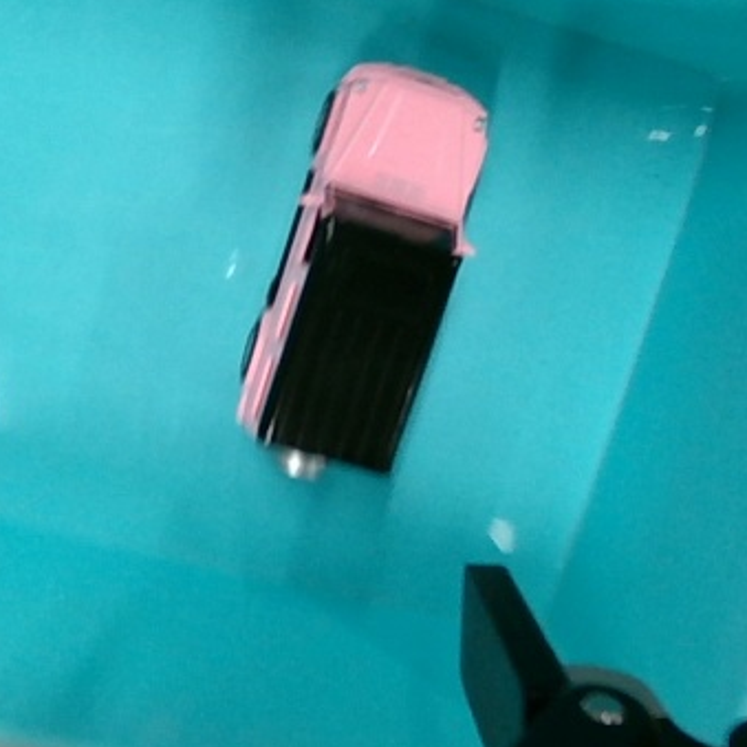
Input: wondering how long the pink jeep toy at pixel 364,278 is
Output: 12.0 cm
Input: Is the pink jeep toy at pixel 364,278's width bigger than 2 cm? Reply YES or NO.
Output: YES
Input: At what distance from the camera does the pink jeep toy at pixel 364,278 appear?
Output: 24.5 cm
